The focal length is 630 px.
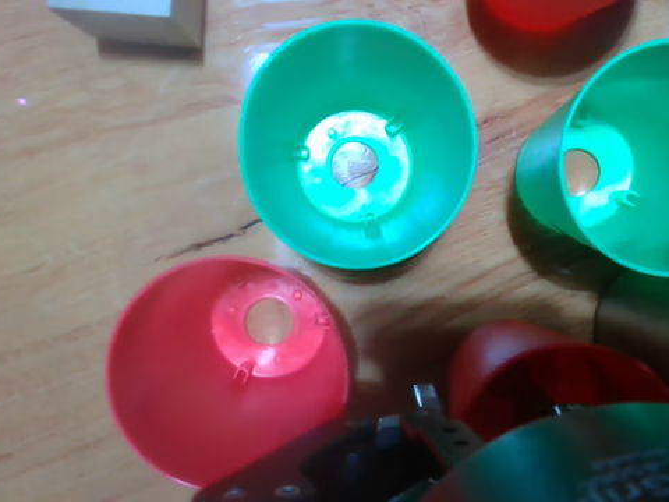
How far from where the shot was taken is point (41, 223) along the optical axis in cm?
29.3

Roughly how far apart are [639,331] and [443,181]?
3.71 inches

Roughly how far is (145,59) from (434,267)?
160mm

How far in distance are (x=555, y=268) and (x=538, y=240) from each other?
0.015 m

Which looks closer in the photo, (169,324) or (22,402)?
(169,324)

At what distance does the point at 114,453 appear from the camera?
29.9cm

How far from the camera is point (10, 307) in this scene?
296mm

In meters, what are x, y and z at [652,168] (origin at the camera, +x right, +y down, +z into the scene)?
(0.140, -0.036, 0.271)

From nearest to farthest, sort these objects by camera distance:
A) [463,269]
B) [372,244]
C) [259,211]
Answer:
1. [259,211]
2. [372,244]
3. [463,269]

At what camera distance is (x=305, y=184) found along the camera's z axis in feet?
0.947

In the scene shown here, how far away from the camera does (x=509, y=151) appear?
0.944 ft

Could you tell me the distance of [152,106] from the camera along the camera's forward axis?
28.9 centimetres

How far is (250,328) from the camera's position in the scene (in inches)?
11.59

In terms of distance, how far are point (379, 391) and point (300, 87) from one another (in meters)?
0.145

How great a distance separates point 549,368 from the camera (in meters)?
0.273

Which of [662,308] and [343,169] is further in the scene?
[343,169]

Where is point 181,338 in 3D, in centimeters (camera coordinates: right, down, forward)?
(-6.1, 3.5, 25.8)

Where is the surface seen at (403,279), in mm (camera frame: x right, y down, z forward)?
(32, 13, 293)

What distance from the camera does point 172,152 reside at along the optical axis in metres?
0.290

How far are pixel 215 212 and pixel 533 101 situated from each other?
0.154 metres

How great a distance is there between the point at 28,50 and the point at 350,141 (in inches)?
5.80

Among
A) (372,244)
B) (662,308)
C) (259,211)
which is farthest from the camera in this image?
(372,244)

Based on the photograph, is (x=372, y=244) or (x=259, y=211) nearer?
(x=259, y=211)
